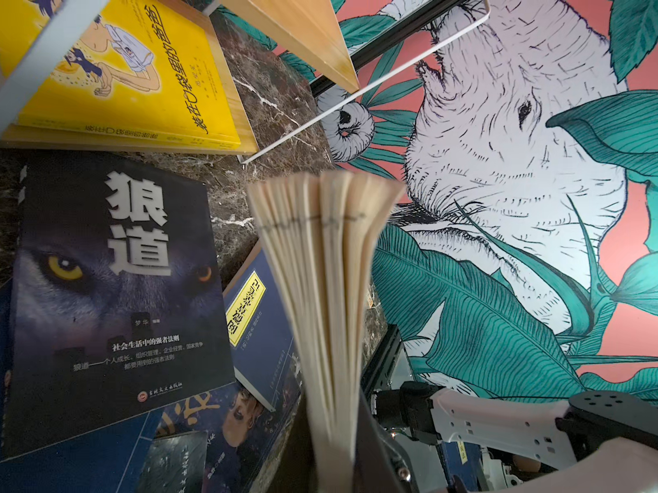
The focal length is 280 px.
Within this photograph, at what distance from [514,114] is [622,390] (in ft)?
2.170

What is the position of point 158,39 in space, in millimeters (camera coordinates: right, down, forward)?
(-178, -203, 286)

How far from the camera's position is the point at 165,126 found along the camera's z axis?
27.1 centimetres

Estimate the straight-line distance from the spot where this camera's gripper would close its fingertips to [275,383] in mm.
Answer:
285

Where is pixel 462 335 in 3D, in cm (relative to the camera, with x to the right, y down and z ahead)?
(37.7, 23.4, 78.5)

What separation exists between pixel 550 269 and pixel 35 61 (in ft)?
2.889

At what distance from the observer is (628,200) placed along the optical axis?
59.3cm

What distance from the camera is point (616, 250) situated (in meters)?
0.615

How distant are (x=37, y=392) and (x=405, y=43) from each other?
91.3 cm

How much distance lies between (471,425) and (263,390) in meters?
0.323

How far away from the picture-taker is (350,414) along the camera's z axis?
6.7 centimetres

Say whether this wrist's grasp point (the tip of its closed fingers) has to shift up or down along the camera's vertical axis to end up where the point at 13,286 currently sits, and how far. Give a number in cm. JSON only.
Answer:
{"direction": "up", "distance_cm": 2.5}

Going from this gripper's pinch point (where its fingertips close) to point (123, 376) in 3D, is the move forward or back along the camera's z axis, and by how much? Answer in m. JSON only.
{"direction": "forward", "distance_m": 0.103}

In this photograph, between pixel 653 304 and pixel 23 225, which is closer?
pixel 23 225

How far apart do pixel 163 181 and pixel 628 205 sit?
2.885 feet

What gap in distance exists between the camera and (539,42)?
61.8 cm

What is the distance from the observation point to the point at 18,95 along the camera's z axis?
0.146 m

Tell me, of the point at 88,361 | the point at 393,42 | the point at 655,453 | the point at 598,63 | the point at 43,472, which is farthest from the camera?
the point at 393,42

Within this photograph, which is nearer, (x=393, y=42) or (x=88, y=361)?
(x=88, y=361)

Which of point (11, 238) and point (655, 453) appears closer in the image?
point (11, 238)

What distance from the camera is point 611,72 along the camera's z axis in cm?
57.4

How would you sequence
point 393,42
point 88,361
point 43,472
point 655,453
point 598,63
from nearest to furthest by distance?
point 43,472 → point 88,361 → point 655,453 → point 598,63 → point 393,42

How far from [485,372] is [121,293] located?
869mm

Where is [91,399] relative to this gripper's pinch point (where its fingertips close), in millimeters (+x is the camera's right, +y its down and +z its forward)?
(-151, 43, 84)

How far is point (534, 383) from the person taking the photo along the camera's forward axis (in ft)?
2.394

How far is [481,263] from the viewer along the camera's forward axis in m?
0.734

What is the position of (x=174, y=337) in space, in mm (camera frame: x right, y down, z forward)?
(-131, 72, 238)
